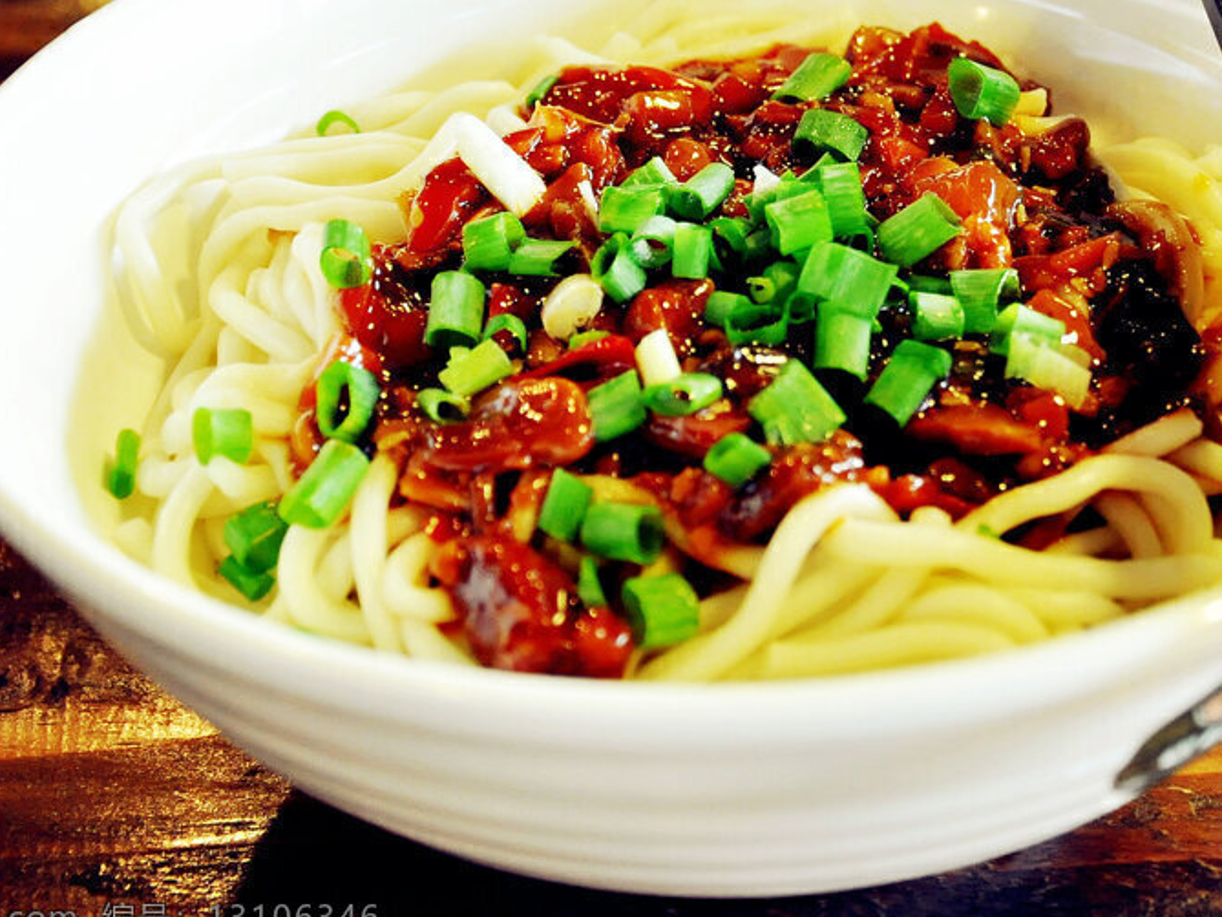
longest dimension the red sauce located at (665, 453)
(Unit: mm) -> roughly 129 millimetres
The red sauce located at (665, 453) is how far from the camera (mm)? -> roughly 291 millimetres
